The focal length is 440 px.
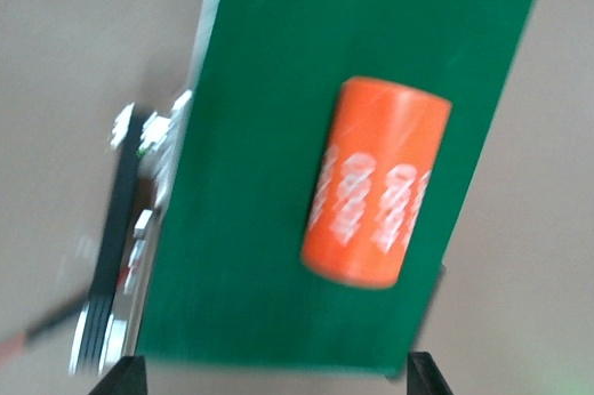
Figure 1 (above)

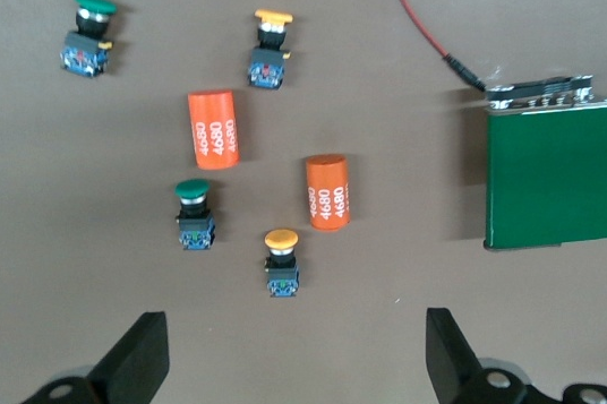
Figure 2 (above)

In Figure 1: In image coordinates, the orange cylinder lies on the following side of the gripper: right.
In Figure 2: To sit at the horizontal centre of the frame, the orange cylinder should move right.
